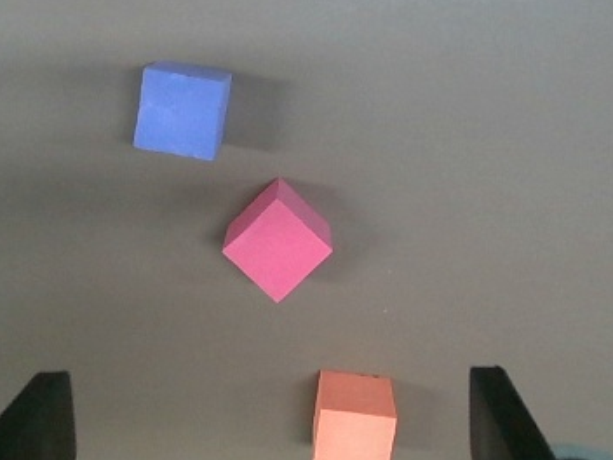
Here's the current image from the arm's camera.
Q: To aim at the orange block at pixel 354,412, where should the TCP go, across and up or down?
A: right 4.3 cm, down 20.5 cm
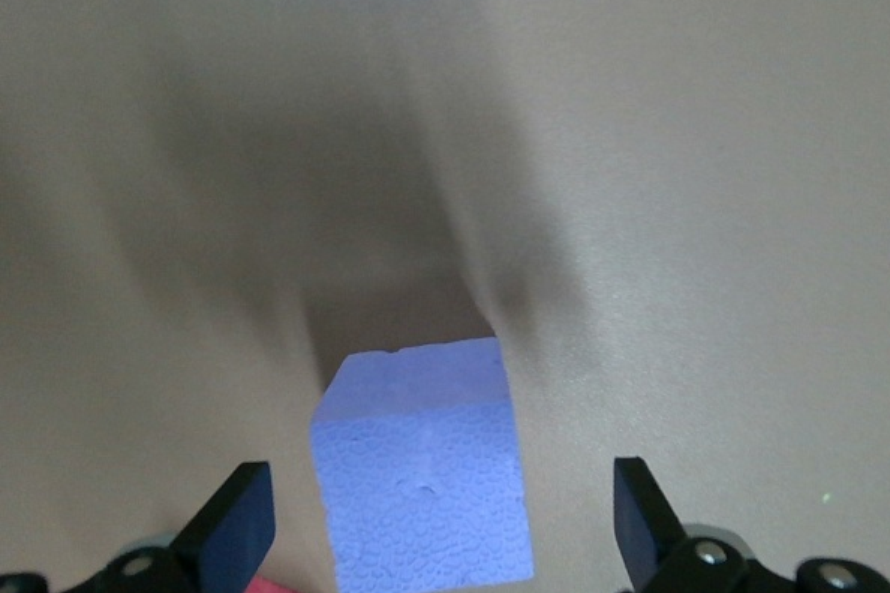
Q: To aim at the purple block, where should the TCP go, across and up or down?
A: left 0.8 cm, up 1.3 cm
